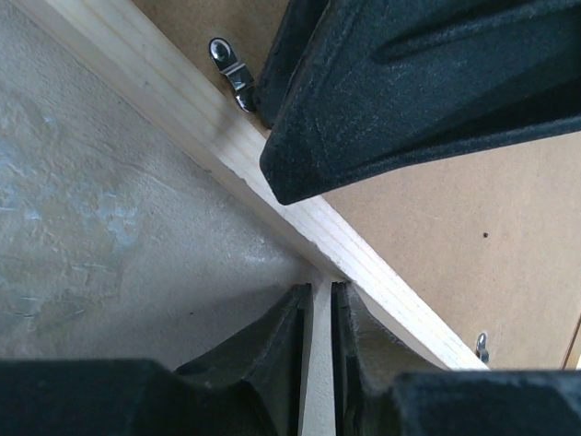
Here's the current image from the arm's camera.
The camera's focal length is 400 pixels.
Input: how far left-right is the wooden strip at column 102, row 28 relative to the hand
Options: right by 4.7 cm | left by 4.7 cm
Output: left by 4.7 cm
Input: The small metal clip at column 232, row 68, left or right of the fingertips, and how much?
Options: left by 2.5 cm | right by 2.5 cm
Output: left by 2.5 cm
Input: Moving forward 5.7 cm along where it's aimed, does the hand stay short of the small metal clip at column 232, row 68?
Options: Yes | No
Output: No
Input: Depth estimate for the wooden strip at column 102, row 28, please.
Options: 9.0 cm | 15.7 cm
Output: 9.0 cm
